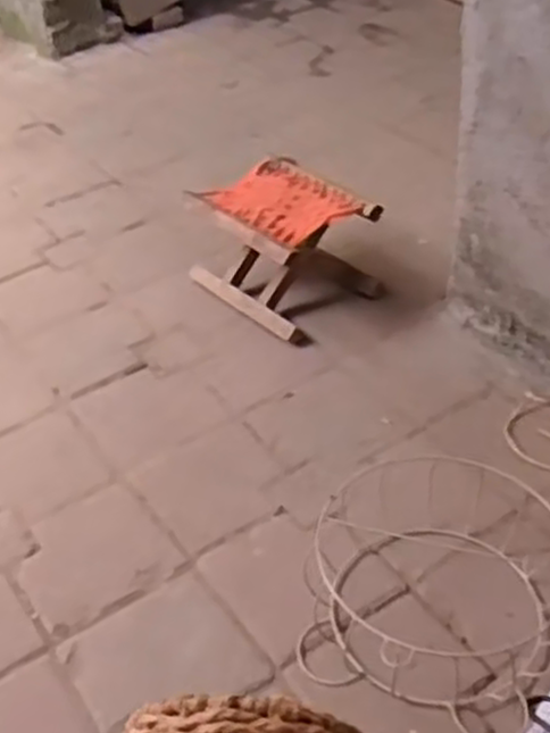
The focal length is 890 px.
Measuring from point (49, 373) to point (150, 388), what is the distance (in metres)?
0.183

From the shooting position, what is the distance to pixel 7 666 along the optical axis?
3.504 feet

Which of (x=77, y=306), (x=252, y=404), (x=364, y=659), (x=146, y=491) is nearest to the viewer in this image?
(x=364, y=659)

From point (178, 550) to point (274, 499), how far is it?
155mm

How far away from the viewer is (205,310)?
1.621 m

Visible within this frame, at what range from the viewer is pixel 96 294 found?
170.4cm

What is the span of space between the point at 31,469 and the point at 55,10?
179.7cm

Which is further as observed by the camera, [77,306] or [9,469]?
[77,306]

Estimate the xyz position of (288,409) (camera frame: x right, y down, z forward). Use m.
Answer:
(0.021, 0.069, 1.418)

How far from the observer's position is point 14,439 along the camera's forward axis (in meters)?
1.403

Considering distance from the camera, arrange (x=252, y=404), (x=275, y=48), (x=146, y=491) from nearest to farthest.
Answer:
(x=146, y=491) → (x=252, y=404) → (x=275, y=48)

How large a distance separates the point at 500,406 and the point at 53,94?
1728mm

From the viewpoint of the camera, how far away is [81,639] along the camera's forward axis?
1.091 meters

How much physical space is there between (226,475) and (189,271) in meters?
0.551

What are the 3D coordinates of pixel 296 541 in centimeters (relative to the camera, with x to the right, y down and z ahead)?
(2.8, 23.5, 118.2)

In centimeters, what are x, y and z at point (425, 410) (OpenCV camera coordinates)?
(23.7, 7.0, 139.3)

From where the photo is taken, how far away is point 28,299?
5.614 ft

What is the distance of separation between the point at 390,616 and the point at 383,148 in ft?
4.070

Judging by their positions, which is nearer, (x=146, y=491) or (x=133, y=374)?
(x=146, y=491)

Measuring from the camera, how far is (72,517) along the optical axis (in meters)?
1.272

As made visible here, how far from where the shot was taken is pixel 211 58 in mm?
2620

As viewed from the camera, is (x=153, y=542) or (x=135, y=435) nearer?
(x=153, y=542)

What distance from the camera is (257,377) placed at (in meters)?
1.476
